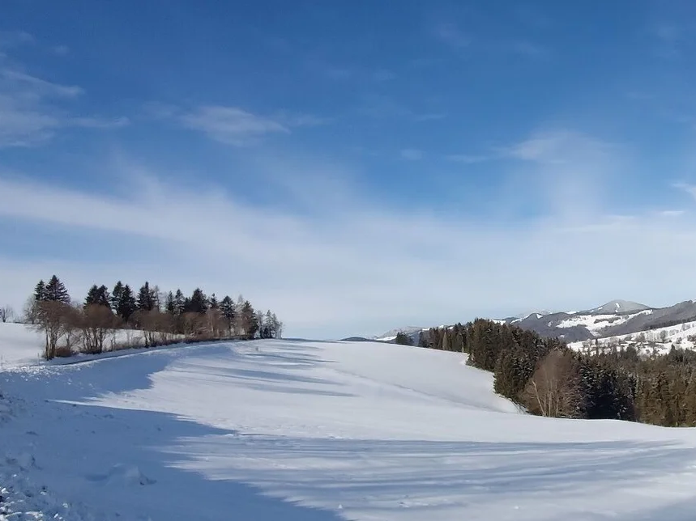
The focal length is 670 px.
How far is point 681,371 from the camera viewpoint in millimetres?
71147

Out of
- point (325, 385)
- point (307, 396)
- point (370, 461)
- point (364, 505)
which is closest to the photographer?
point (364, 505)

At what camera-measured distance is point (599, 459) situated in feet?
53.5

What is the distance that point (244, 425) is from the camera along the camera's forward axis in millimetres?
21534

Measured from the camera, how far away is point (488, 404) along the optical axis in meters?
62.3

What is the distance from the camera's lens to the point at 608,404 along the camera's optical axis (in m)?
68.7

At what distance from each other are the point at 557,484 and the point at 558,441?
33.1 ft

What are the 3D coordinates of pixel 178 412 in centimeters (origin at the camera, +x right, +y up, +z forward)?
(-530, -504, 2420)

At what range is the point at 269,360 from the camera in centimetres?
6727

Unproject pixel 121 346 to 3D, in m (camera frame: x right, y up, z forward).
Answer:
(-21.23, -8.49, 73.48)

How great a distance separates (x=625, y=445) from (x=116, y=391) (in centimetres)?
2064

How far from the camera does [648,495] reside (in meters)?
11.3

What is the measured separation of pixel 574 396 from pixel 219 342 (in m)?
39.6

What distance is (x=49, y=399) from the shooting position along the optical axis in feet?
79.0

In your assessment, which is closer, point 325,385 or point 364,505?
point 364,505

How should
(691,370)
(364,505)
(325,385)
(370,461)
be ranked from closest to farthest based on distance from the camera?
(364,505) < (370,461) < (325,385) < (691,370)

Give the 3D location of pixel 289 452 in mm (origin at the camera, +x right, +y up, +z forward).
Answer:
(-1191, -4357, 16009)

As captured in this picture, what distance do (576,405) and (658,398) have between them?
24.2 ft

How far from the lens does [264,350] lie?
76.6m

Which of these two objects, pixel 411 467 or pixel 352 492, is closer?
pixel 352 492

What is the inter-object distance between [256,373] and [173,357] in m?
6.09

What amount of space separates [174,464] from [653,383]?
5683cm

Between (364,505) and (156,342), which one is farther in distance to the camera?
(156,342)
